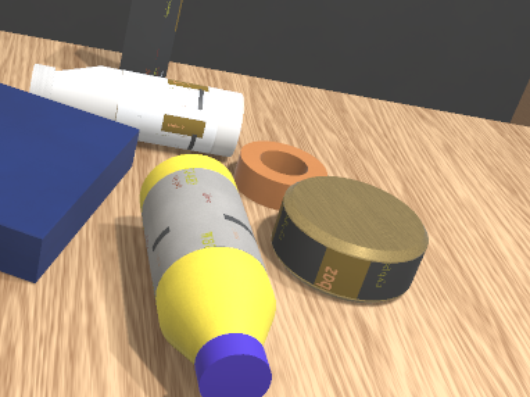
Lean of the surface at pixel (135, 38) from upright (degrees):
0
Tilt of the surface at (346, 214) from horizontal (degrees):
0
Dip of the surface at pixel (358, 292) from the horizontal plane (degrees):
89
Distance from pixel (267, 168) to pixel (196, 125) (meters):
0.054
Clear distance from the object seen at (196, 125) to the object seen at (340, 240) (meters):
0.066
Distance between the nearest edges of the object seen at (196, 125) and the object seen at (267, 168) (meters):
0.005
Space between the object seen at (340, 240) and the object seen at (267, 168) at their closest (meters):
0.010
